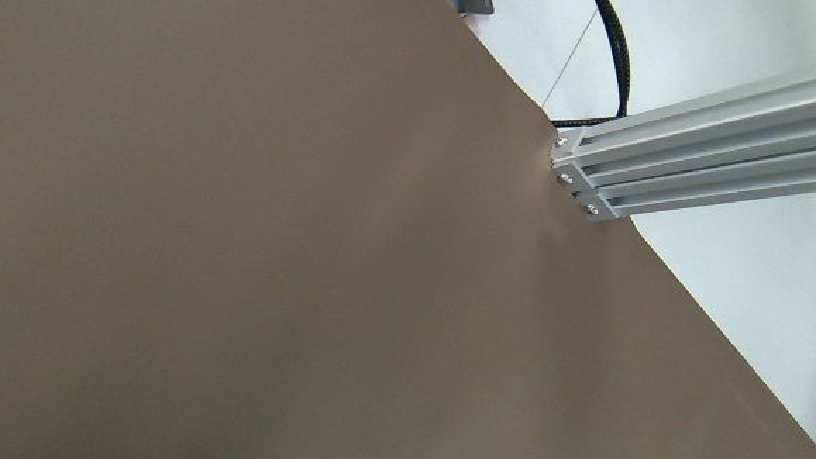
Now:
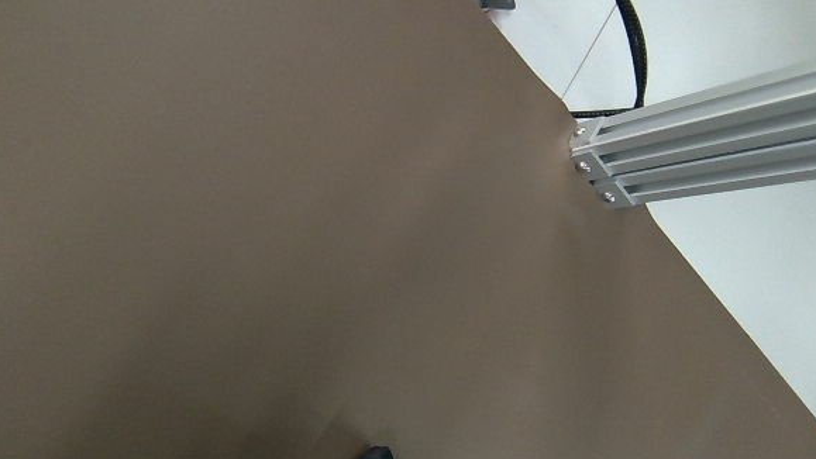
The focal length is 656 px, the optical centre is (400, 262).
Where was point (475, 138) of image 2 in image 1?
[452, 150]
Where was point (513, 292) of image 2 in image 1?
[493, 310]
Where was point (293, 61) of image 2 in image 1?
[258, 71]
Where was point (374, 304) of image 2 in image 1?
[346, 327]
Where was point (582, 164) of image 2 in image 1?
[564, 175]
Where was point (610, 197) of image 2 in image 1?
[593, 210]
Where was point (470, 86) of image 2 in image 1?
[446, 96]
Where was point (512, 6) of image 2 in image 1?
[490, 11]
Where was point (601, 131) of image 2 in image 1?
[583, 142]
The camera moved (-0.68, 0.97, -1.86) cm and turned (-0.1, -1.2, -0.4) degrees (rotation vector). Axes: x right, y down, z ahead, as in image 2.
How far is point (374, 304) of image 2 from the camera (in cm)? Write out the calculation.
In image 1: (346, 327)
Lens distortion: small
With the camera's turn undone = (346, 327) rotated by (0.1, 1.2, 0.4) degrees = (359, 325)
Disparity in y = 325 - 304 = 21 px
Pixels from centre = 325 - 262 = 63 px
Depth = (focal length × move down - pixels from centre × move ahead) / disparity = (656 × 0.97 - 63 × (-1.86)) / 21 = (636.32 - (-117.18)) / 21 = 753.5 / 21 = 35.9 cm
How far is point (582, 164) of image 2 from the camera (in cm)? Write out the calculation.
In image 1: (564, 175)
Lens distortion: small
With the camera's turn undone = (564, 175) rotated by (0.1, 1.2, 0.4) degrees = (579, 175)
Disparity in y = 175 - 164 = 11 px
Pixels from centre = 175 - 262 = -87 px
Depth = (focal length × move down - pixels from centre × move ahead) / disparity = (656 × 0.97 - (-87) × (-1.86)) / 11 = (636.32 - 161.82) / 11 = 474.5 / 11 = 43.1 cm
